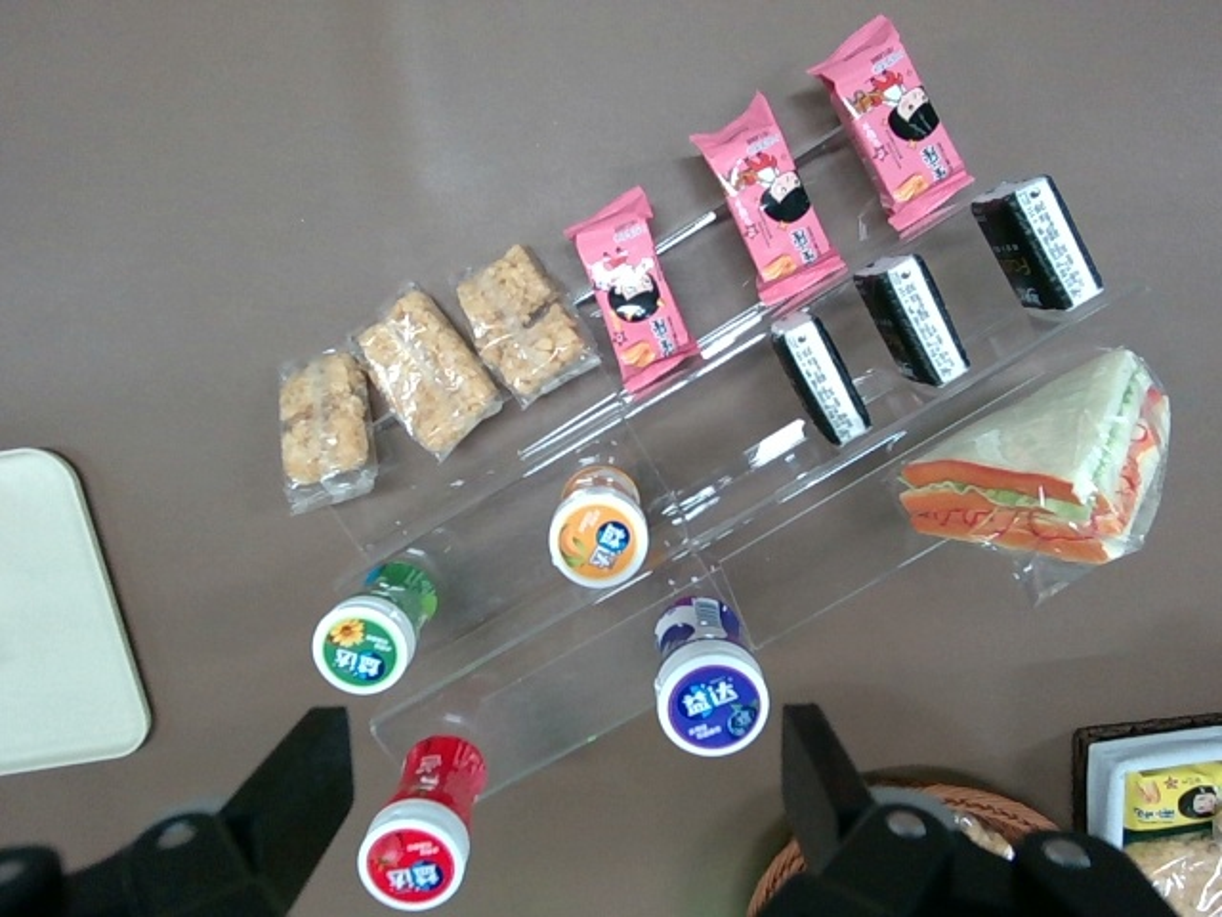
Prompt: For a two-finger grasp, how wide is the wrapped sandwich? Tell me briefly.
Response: The estimated width of the wrapped sandwich is 122 mm.

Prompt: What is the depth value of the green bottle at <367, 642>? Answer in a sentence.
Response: The green bottle at <367, 642> is at a depth of 420 mm.

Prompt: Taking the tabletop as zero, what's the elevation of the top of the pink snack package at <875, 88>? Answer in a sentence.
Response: The top of the pink snack package at <875, 88> is 64 mm above the tabletop.

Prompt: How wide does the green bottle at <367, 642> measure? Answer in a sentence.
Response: The real width of the green bottle at <367, 642> is roughly 49 mm.

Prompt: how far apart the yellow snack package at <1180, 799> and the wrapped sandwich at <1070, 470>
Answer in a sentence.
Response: From the yellow snack package at <1180, 799> to the wrapped sandwich at <1070, 470> it is 454 mm.

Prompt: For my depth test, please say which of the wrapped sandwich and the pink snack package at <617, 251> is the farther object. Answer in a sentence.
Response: Between the wrapped sandwich and the pink snack package at <617, 251>, the one lying at greater depth is the pink snack package.

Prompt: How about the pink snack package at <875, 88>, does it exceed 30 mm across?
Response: yes

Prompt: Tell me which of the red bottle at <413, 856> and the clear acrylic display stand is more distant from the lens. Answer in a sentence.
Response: Of the two, the red bottle at <413, 856> and the clear acrylic display stand, the farther is the clear acrylic display stand.

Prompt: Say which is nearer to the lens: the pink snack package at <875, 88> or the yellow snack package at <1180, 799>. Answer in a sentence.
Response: In this photo, of the pink snack package at <875, 88> and the yellow snack package at <1180, 799>, the one closer to the camera is the pink snack package.

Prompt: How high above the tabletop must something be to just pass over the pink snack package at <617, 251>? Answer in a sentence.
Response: The top of the pink snack package at <617, 251> is 67 mm above the tabletop.

